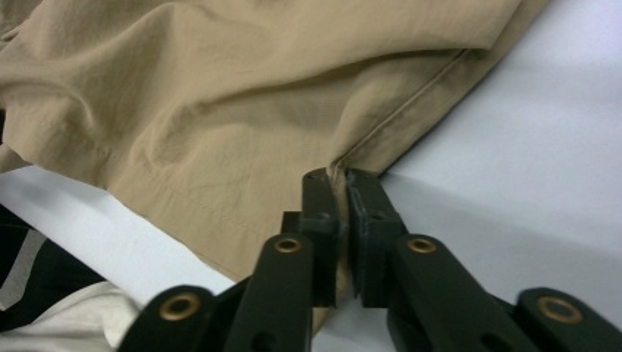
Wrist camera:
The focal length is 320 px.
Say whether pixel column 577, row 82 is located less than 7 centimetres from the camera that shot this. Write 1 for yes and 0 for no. 0
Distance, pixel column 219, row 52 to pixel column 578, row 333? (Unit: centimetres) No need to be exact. roughly 16 centimetres
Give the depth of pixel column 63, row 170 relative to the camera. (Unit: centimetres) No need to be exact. roughly 17 centimetres
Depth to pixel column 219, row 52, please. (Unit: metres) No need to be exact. roughly 0.15 metres
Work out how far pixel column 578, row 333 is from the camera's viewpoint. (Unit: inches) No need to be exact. roughly 2 inches
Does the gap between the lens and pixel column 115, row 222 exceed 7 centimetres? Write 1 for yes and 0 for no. 1
